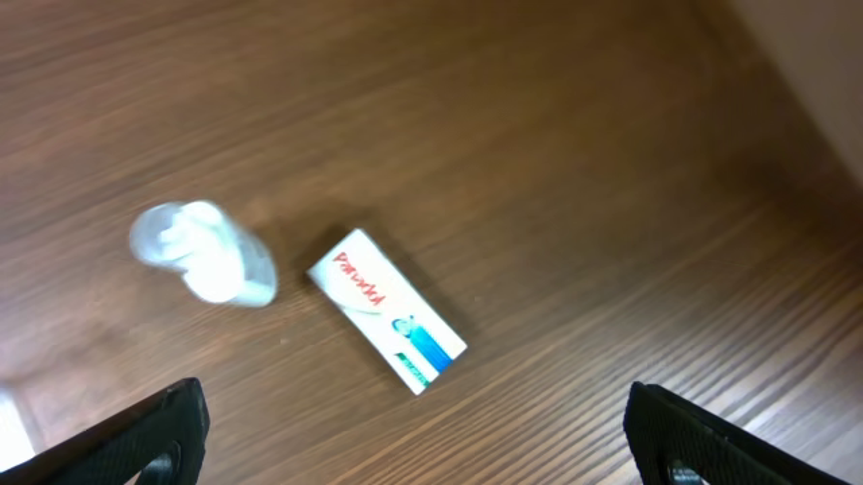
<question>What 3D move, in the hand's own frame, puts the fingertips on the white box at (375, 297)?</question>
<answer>Left 3.9 cm, then down 9.7 cm, then forward 20.0 cm.</answer>
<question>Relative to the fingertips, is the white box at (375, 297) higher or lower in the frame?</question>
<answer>Higher.</answer>
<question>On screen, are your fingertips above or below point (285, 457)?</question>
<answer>Above.</answer>
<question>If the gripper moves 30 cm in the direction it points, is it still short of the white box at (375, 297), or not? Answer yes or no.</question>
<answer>No.</answer>
